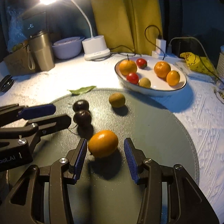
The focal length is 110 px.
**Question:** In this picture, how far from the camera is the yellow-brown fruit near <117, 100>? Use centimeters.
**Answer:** 16.6 centimeters

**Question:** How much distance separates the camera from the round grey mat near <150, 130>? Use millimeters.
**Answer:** 146 millimeters

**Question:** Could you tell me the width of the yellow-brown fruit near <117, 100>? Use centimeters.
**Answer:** 2.6 centimeters

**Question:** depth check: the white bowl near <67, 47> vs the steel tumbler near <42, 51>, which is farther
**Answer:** The white bowl

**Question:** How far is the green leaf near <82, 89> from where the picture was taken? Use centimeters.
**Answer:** 23.1 centimeters

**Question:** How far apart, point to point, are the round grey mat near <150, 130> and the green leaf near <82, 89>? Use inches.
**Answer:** 6.5 inches

